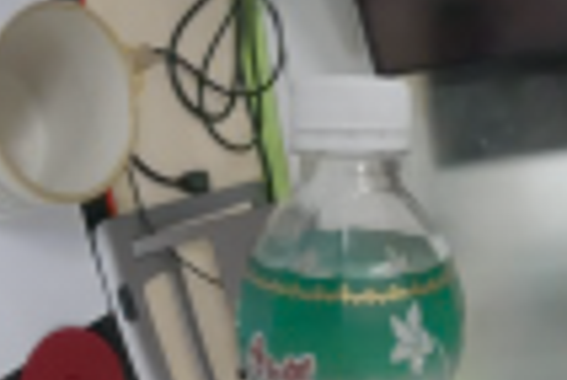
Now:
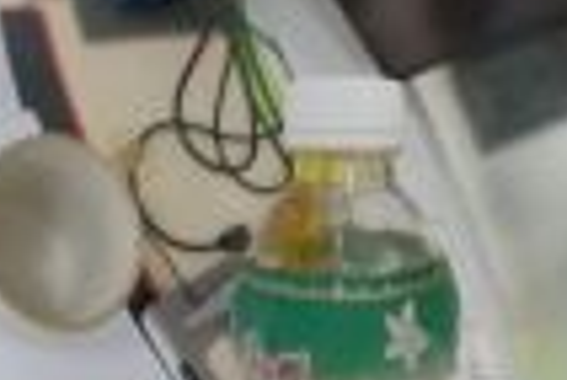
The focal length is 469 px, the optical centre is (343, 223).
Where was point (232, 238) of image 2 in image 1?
[193, 180]
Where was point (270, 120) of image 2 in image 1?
[250, 82]
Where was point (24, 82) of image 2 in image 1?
out of view
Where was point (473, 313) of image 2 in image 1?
hidden
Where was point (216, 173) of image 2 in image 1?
[192, 116]
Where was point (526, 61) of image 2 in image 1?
[506, 93]
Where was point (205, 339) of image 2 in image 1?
[149, 270]
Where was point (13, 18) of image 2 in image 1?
out of view
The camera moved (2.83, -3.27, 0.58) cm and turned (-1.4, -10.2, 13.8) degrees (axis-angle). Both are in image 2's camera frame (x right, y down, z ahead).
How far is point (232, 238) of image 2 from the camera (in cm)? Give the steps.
Same point in image 1: (193, 180)
Lens distortion: too large to triangulate
Depth ≈ 37.7 cm
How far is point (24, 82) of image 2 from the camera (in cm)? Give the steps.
Same point in image 1: out of view, so can't triangulate
Depth ≈ 25.0 cm
